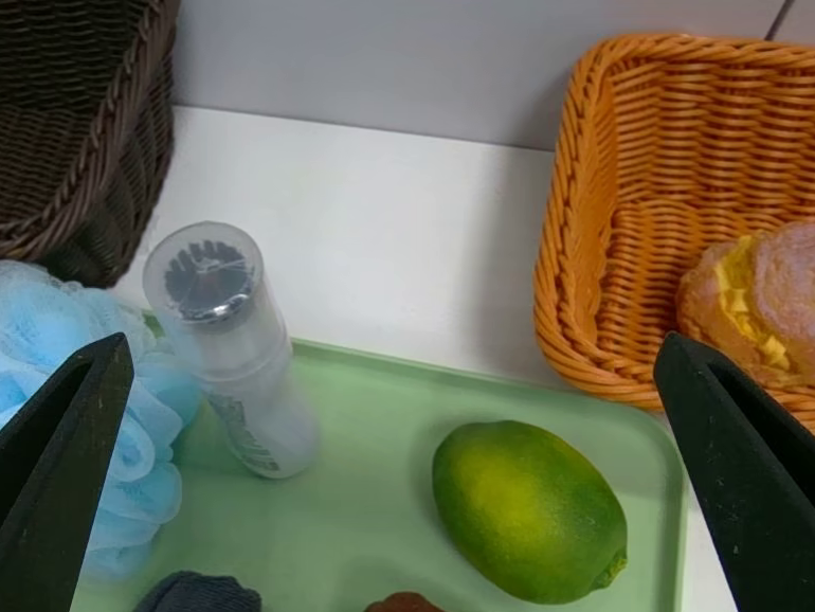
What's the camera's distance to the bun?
Approximately 283 mm

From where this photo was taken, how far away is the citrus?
Approximately 264 mm

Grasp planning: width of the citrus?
Approximately 87 mm

